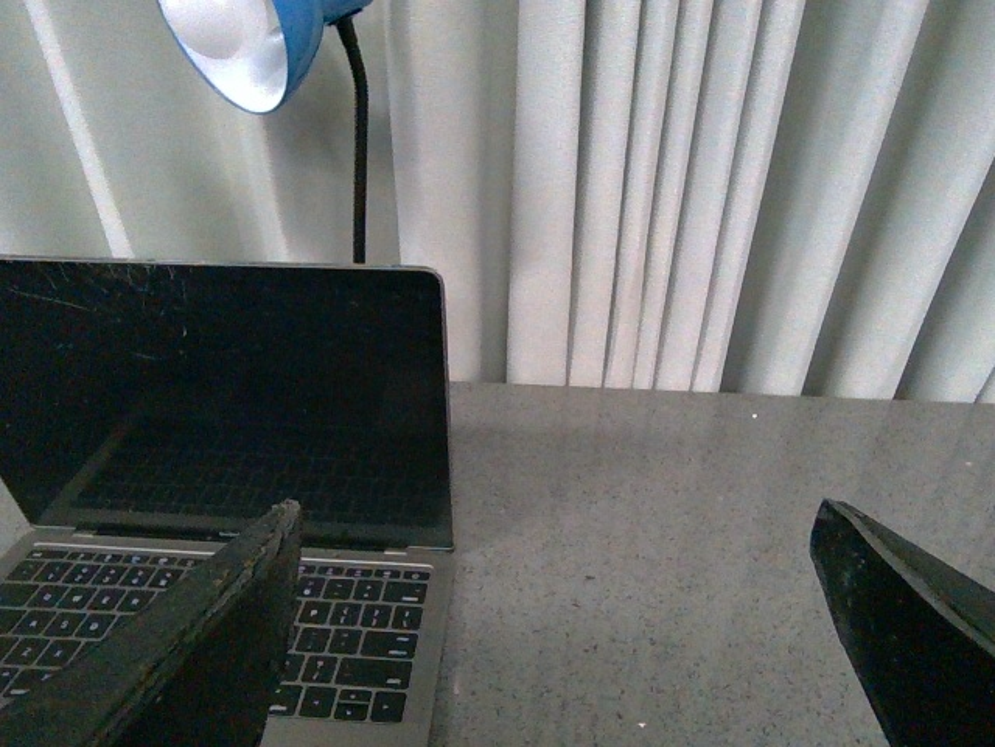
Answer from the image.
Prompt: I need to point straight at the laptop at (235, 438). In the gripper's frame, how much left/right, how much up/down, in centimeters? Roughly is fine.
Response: 17 left, 15 down

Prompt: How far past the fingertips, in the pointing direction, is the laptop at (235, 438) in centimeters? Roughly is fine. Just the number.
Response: 23

